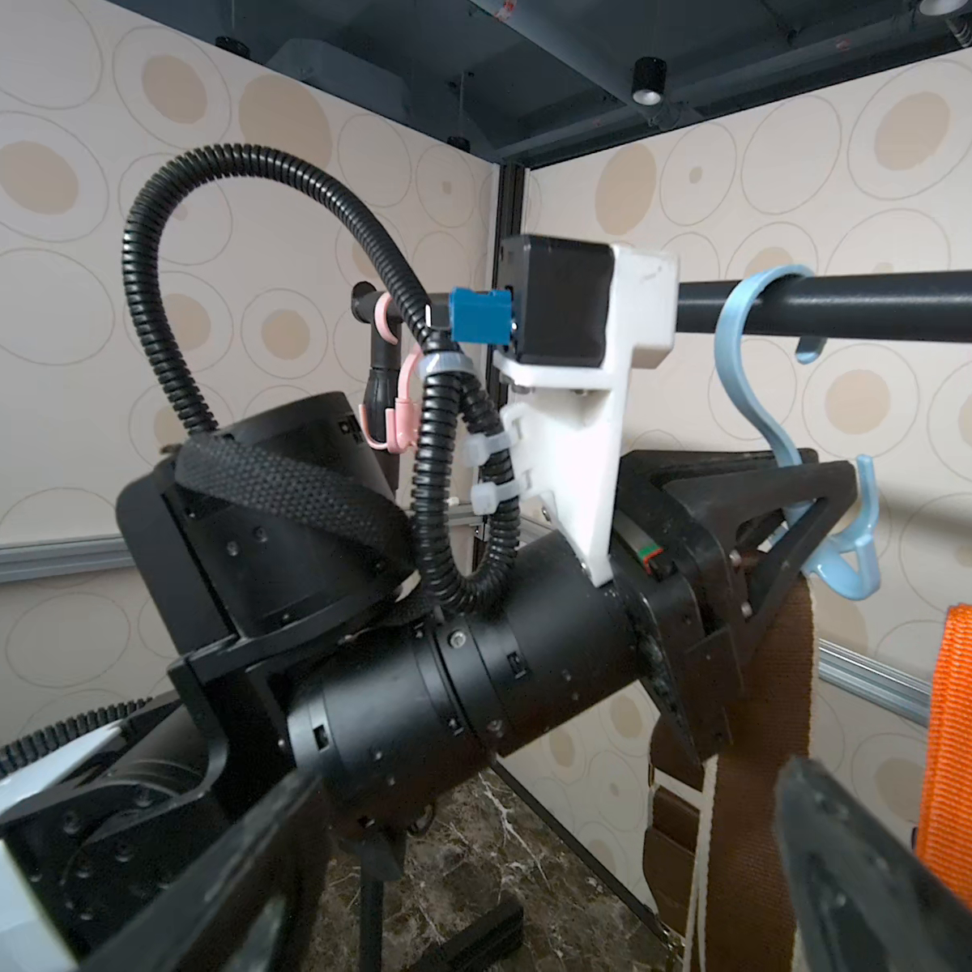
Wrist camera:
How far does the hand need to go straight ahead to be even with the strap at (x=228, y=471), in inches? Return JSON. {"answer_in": 2.4}
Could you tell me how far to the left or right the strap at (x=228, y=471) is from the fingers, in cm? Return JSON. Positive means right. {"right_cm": -8.4}
